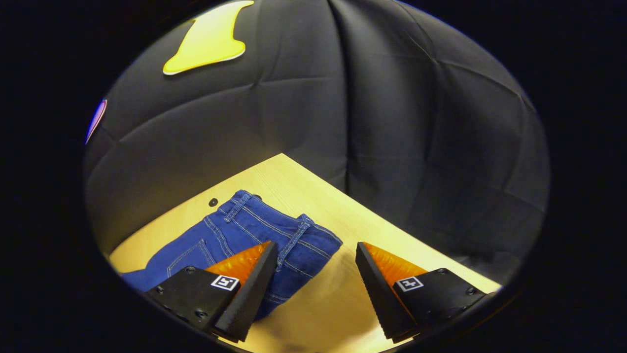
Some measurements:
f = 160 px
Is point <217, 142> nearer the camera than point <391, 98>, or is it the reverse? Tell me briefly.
Point <217, 142> is the nearer one.
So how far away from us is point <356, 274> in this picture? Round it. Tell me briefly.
Around 7in.
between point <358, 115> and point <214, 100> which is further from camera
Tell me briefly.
It would be point <358, 115>.
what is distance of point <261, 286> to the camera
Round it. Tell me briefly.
The depth is 3in.
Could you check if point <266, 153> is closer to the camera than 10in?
no
